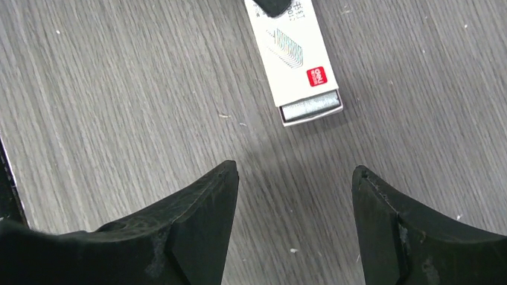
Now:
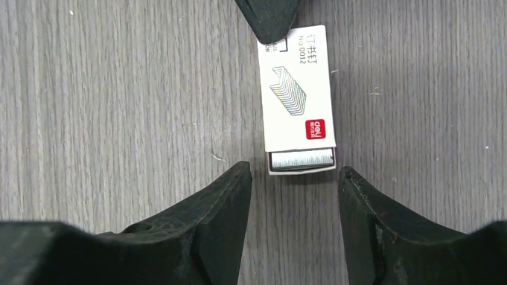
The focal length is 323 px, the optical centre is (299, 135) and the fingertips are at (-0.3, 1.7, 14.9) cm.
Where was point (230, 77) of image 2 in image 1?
[212, 40]
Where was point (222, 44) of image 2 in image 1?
[196, 14]
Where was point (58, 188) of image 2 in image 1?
[91, 190]
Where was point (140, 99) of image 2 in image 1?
[139, 86]
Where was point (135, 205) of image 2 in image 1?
[163, 183]
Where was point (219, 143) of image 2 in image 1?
[222, 102]
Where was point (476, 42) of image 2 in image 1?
out of view
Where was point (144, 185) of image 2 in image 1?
[166, 162]
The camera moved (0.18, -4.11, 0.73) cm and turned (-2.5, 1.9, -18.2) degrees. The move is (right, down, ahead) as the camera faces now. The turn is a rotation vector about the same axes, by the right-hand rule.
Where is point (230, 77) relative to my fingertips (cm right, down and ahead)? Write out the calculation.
Match in image 1: (212, 40)
Lens distortion: small
Without the rotation = (212, 40) rotated by (2.5, -1.9, 18.2) degrees = (236, -1)
Parallax in y = -1 - 77 = -78 px
Pixels from centre = -1 - 135 = -136 px
Depth = (focal length * move down - pixels from centre * move ahead) / parallax = (323 * (-4.11) - (-136) * 0.73) / (-78) = (-1327.53 - (-99.28)) / (-78) = -1228.25 / (-78) = 15.7 cm
Right of the camera = (x - centre x) * depth / focal length = (230 - 299) * 15.7 / 323 = -3.4 cm
Down from the camera = (y - centre y) * depth / focal length = (77 - 135) * 15.7 / 323 = -2.8 cm
Offset = (right, down, depth) - fingertips = (-3.4, -2.8, 15.7) - (-0.3, 1.7, 14.9) = (-3.1, -4.5, 0.8) cm
Would closing now pinch that exact spot? no
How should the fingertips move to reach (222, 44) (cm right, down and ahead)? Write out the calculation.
Match in image 1: (196, 14)
Lens distortion: small
Without the rotation = (196, 14) rotated by (2.5, -1.9, 18.2) degrees = (229, -32)
Parallax in y = -32 - 44 = -76 px
Pixels from centre = -32 - 135 = -167 px
Depth = (focal length * move down - pixels from centre * move ahead) / parallax = (323 * (-4.11) - (-167) * 0.73) / (-76) = (-1327.53 - (-121.91)) / (-76) = -1205.62 / (-76) = 15.9 cm
Right of the camera = (x - centre x) * depth / focal length = (222 - 299) * 15.9 / 323 = -3.8 cm
Down from the camera = (y - centre y) * depth / focal length = (44 - 135) * 15.9 / 323 = -4.5 cm
Offset = (right, down, depth) - fingertips = (-3.8, -4.5, 15.9) - (-0.3, 1.7, 14.9) = (-3.5, -6.2, 1.0) cm
Would closing now pinch that exact spot? no
